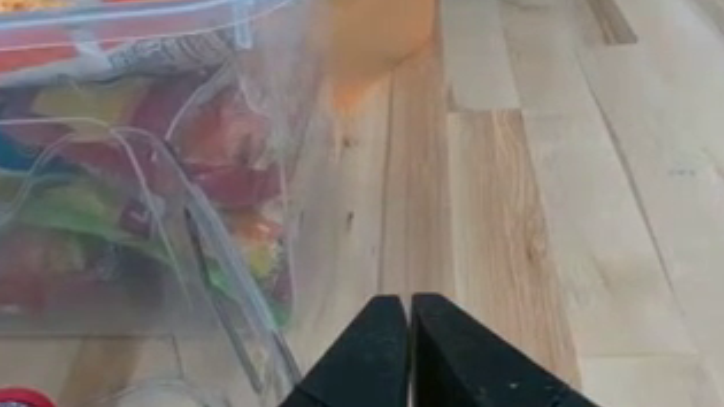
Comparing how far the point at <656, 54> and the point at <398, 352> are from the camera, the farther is the point at <656, 54>.
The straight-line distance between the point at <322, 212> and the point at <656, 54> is 26.2 cm.
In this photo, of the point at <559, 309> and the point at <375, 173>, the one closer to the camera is the point at <559, 309>.
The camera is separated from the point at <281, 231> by 30.8 cm.
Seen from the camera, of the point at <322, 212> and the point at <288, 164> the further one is the point at <322, 212>.
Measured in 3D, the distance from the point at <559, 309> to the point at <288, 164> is 12.7 cm.
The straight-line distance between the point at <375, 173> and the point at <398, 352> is 32.8 cm.
